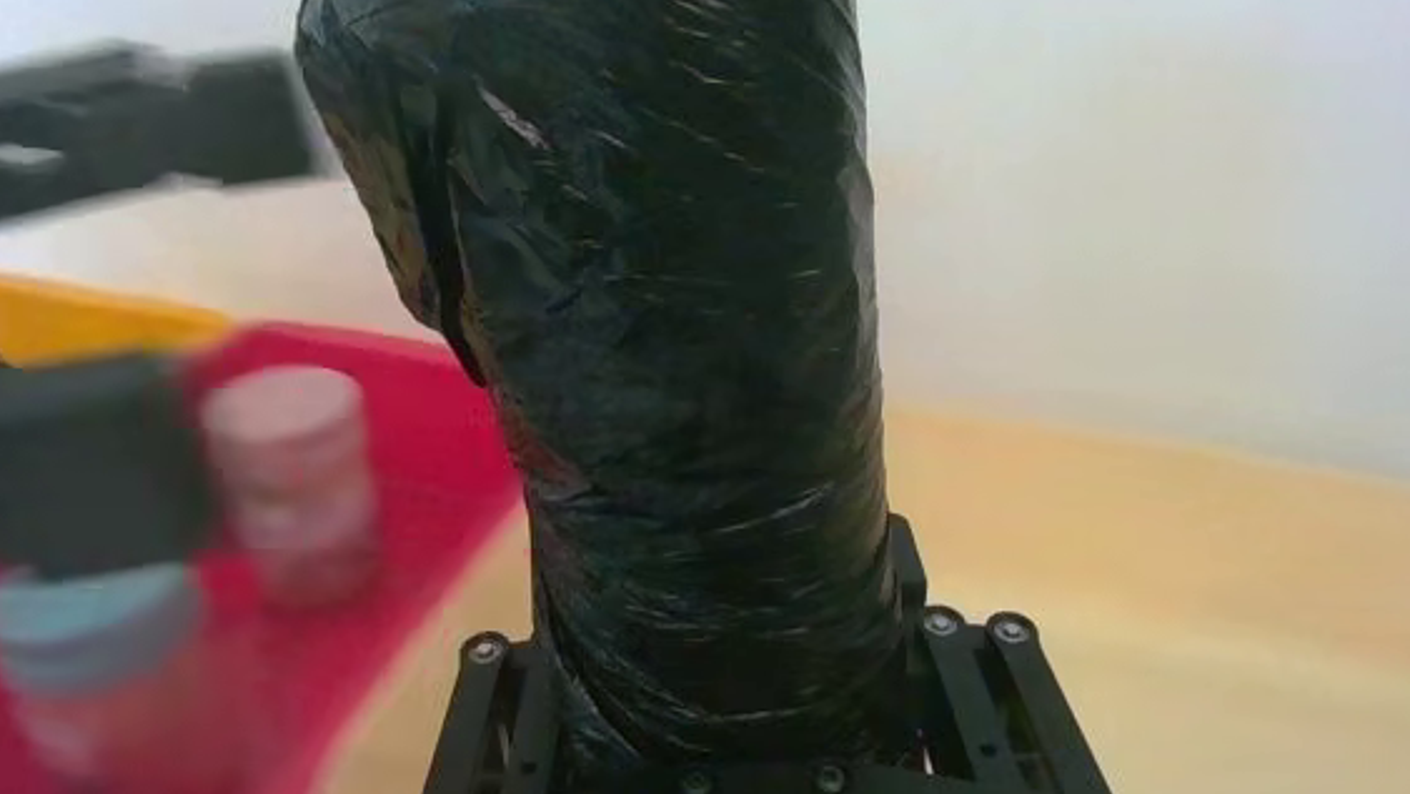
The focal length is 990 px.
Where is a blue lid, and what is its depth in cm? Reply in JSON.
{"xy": [83, 634], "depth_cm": 24.5}
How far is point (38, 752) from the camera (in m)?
0.263
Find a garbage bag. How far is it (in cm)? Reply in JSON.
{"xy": [584, 78], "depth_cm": 8.5}
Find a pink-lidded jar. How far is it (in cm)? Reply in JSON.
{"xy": [289, 442], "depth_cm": 33.1}
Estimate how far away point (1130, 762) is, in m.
0.326
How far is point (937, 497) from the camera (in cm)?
38.5
